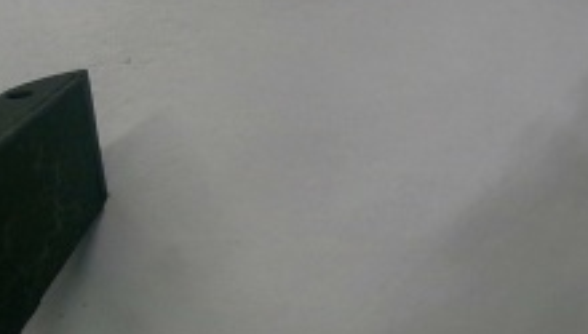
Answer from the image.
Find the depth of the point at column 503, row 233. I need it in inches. It's about 3.8 inches away.
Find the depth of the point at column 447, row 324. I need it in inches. It's about 3.6 inches away.
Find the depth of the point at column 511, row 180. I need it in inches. It's about 3.9 inches away.
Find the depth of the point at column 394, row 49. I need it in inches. It's about 4.3 inches away.
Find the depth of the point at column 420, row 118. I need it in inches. It's about 4.1 inches away.
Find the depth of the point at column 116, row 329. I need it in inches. It's about 3.6 inches away.
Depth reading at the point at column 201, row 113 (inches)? Somewhere near 4.2 inches.
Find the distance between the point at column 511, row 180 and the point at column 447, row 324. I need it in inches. Roughly 1.1 inches.
